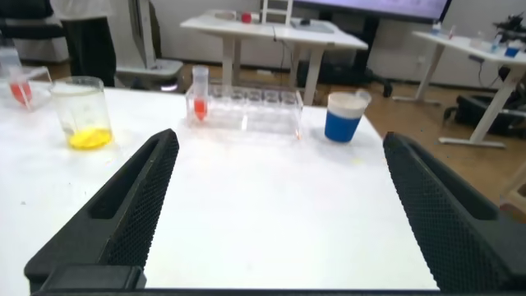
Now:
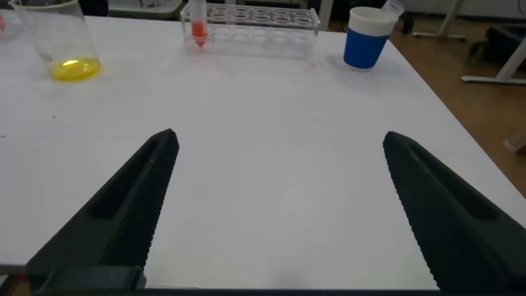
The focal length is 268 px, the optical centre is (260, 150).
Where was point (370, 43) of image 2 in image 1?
[345, 123]
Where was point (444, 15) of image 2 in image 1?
[418, 82]
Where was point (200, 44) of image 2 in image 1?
[201, 118]
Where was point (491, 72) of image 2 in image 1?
[464, 134]
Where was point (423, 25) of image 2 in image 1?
[401, 89]
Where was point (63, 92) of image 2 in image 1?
[78, 160]
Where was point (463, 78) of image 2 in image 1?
[440, 139]
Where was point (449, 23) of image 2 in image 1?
[424, 89]
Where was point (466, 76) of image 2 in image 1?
[442, 137]
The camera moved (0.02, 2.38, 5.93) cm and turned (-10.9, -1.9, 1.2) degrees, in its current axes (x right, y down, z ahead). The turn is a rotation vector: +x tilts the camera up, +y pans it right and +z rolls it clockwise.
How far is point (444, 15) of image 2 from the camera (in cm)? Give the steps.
Match in image 1: (418, 82)
Lens distortion: small
Without the rotation = (418, 82) rotated by (10.9, 1.9, -1.2) degrees = (440, 18)
Disparity in x = 440 − 444 = -4 px, too small to triangulate
Depth by eye ≈ 322.7 cm
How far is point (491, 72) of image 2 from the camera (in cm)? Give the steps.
Match in image 1: (464, 134)
Lens distortion: small
Without the rotation = (464, 134) rotated by (10.9, 1.9, -1.2) degrees = (484, 76)
Disparity in x = 484 − 491 = -7 px, too small to triangulate
Depth by eye ≈ 218.9 cm
